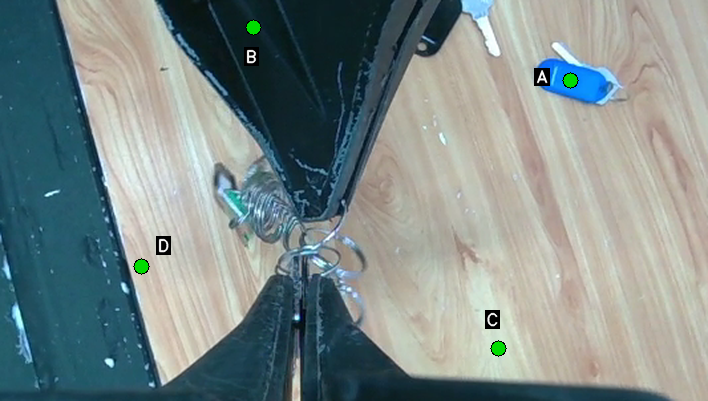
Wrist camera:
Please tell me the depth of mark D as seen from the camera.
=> ~329 millimetres
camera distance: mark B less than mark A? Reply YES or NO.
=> YES
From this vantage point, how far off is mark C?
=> ~364 millimetres
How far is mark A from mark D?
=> ~301 millimetres
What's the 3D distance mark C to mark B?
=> ~284 millimetres
